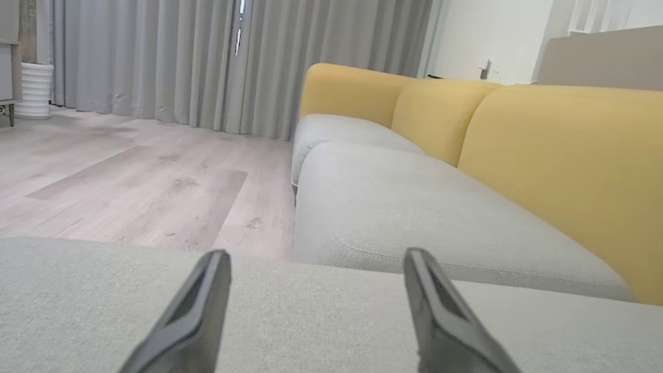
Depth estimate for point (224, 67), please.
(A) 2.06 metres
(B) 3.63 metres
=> (B)
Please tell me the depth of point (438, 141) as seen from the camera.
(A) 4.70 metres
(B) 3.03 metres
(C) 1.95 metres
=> (C)
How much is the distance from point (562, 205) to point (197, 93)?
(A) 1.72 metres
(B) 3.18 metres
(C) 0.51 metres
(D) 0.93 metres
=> (B)
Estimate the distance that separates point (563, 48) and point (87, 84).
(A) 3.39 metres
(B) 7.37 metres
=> (A)
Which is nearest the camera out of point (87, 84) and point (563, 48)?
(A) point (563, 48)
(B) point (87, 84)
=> (A)
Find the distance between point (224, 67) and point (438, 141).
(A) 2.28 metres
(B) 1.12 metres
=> (A)
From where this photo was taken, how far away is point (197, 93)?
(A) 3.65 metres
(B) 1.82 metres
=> (A)
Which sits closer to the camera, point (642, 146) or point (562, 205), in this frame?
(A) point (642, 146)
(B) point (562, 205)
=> (A)
